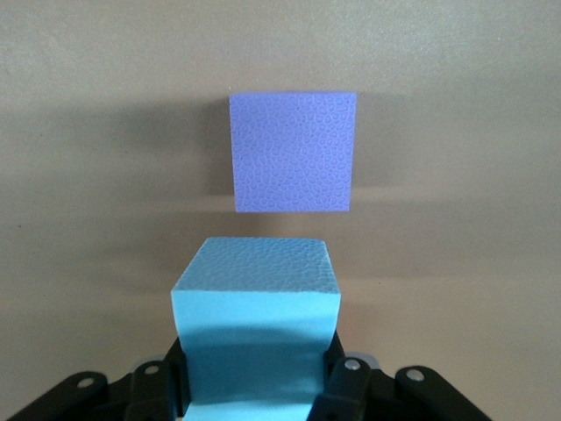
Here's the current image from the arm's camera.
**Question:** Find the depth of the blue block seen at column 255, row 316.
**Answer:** roughly 12.1 centimetres

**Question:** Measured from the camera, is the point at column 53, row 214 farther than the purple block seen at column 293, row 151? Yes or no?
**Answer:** yes

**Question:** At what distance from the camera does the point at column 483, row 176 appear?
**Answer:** roughly 23.2 centimetres

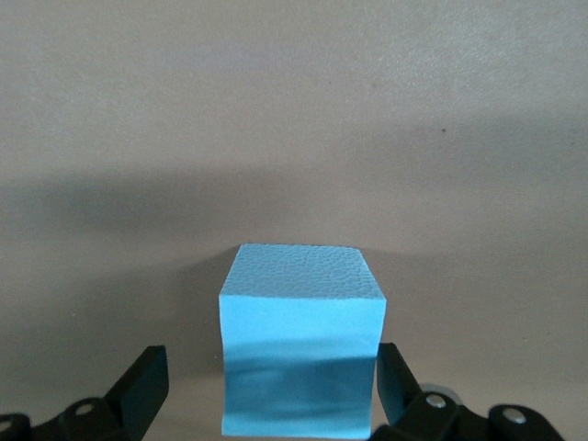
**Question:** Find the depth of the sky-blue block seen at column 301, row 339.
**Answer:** roughly 12.5 centimetres

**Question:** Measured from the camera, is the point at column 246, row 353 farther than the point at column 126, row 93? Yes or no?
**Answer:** no

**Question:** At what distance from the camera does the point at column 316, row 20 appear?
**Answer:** roughly 15.2 centimetres

